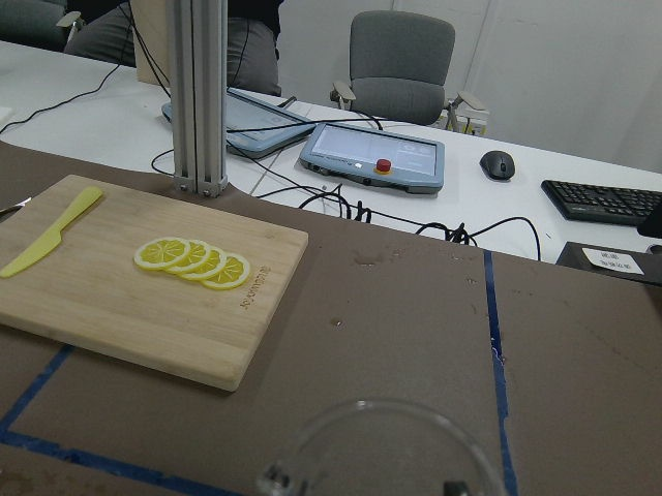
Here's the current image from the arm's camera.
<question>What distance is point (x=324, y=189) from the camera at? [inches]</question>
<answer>36.4 in</answer>
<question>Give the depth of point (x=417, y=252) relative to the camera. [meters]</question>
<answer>0.624 m</answer>
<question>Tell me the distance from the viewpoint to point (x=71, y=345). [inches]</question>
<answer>17.1 in</answer>
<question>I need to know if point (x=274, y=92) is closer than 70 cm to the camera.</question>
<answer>no</answer>
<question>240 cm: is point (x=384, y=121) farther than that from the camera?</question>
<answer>no</answer>
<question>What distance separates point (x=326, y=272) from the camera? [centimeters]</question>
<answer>56.7 cm</answer>
